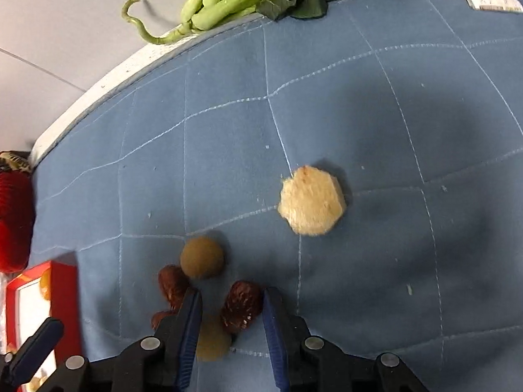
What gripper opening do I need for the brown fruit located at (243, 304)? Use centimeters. Probably around 1.7 centimeters.
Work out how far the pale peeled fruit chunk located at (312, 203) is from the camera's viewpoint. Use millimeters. Somewhere near 96 millimeters.
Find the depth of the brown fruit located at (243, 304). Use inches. 4.4 inches.
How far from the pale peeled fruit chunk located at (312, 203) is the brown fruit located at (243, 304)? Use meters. About 0.054 meters apart.
